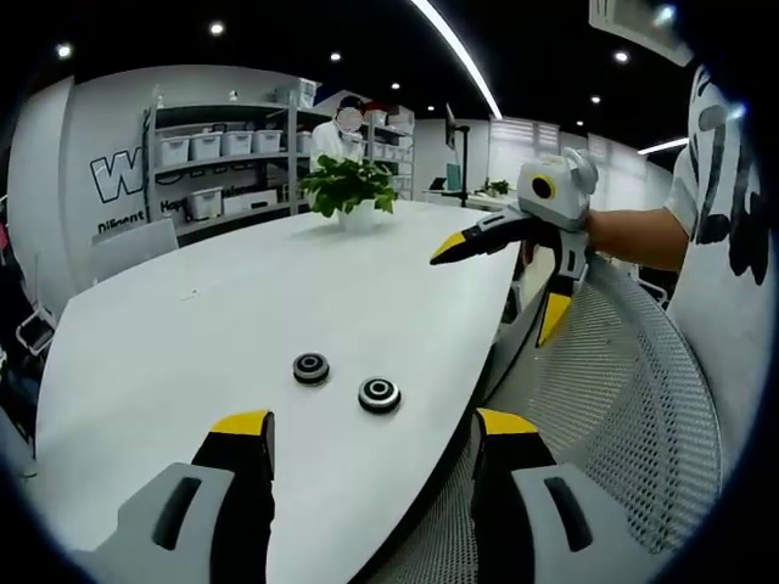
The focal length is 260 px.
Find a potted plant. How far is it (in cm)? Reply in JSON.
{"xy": [349, 187], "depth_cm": 86.1}
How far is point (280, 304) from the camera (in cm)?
44.3
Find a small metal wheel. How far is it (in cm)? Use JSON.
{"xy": [380, 394], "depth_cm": 24.7}
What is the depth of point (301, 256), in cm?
69.9
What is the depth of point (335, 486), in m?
0.171
